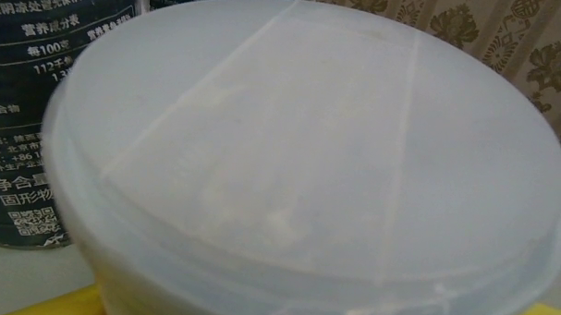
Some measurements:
> Current distance from fingertips to the pale lid at x=302, y=172?
a) 8.7 cm
b) 5.9 cm
c) 12.6 cm
d) 4.1 cm
b) 5.9 cm
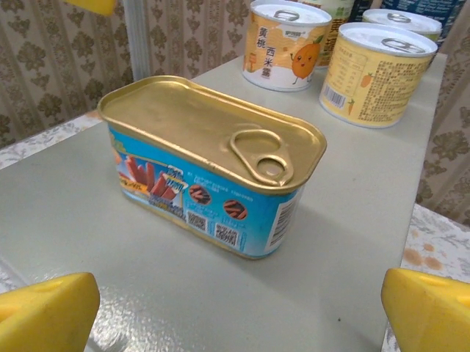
> Current distance from fingertips to the yellow can at x=286, y=45?
a) 10.7 cm
b) 45.1 cm
c) 21.9 cm
c) 21.9 cm
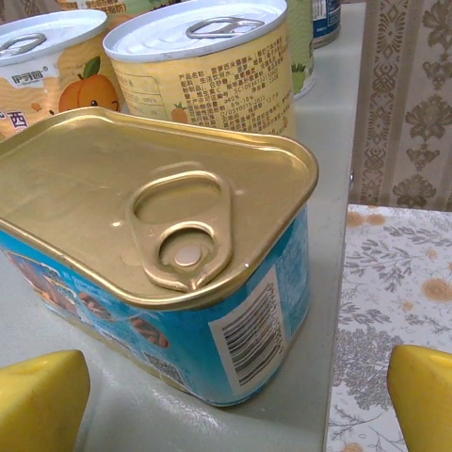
> Current distance from fingertips to the flat gold-topped oblong tin at x=132, y=217?
a) 4.7 cm
b) 18.2 cm
c) 2.4 cm
d) 9.2 cm
a) 4.7 cm
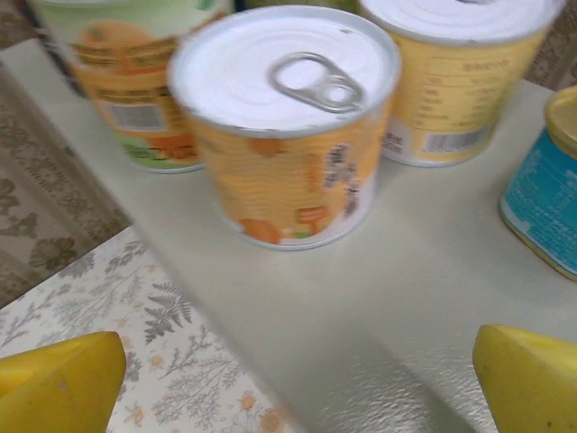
> Current distance from fingertips to the yellow can at x=284, y=135?
a) 3.0 cm
b) 1.6 cm
c) 5.7 cm
c) 5.7 cm
